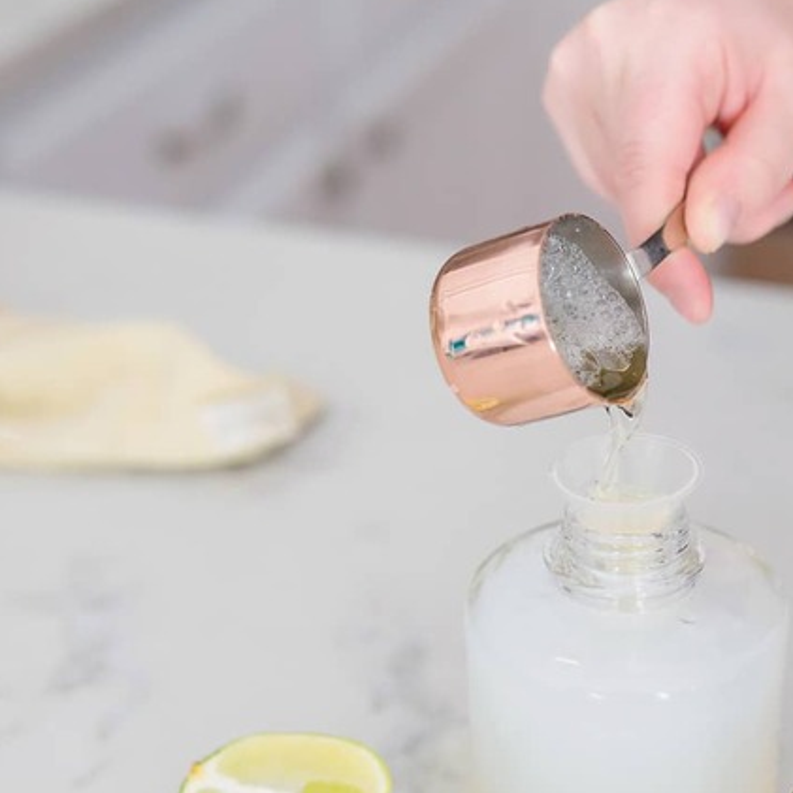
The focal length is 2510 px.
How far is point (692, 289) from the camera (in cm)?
73.9
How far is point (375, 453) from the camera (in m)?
0.856
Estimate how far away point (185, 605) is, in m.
0.770
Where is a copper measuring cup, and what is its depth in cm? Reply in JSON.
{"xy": [518, 323], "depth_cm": 60.7}
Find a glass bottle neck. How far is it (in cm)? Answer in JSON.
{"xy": [626, 522], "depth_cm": 64.2}
